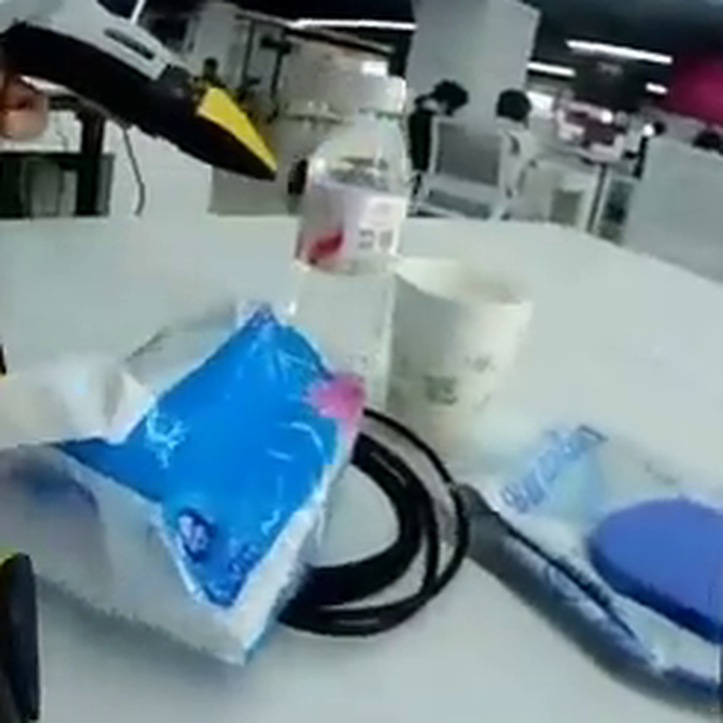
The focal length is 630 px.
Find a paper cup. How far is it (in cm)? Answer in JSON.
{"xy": [459, 327], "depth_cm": 28.7}
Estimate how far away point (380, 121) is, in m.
0.346
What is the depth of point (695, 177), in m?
1.446
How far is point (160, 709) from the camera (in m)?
0.140
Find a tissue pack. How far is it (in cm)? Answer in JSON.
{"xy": [166, 474], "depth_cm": 15.9}
